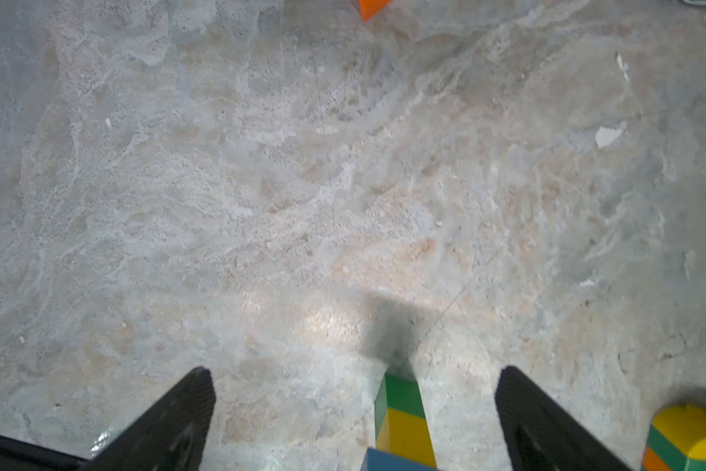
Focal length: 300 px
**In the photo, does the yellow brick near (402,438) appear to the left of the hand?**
no

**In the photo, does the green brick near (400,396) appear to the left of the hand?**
no

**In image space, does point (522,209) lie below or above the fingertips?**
In the picture, point (522,209) is above the fingertips.

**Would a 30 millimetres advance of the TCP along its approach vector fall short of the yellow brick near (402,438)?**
yes

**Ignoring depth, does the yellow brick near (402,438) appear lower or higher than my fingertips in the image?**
In the image, the yellow brick near (402,438) appears lower than the fingertips.

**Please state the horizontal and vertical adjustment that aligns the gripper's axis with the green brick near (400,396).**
The in-plane displacement from the gripper axis to the green brick near (400,396) amounts to 3.8 centimetres to the right and 15.6 centimetres down.

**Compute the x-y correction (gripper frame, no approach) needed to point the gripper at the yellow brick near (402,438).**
You'd move 3.4 centimetres to the right and 14.5 centimetres down.

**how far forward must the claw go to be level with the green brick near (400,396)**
Roughly 9.5 centimetres ahead of the tips.

